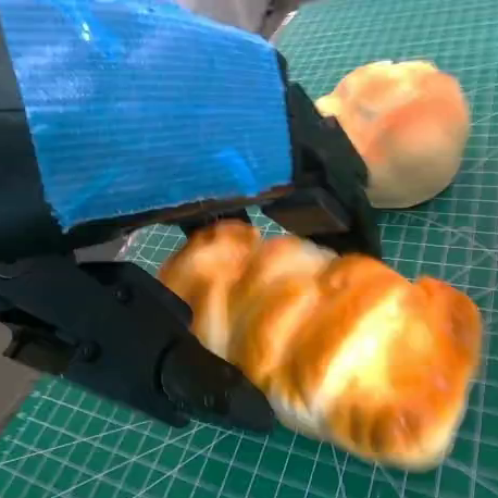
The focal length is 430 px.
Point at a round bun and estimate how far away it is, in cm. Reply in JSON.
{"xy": [397, 131], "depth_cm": 17.8}
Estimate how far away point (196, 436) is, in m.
0.159
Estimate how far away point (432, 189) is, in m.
0.196
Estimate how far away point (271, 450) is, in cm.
14.9
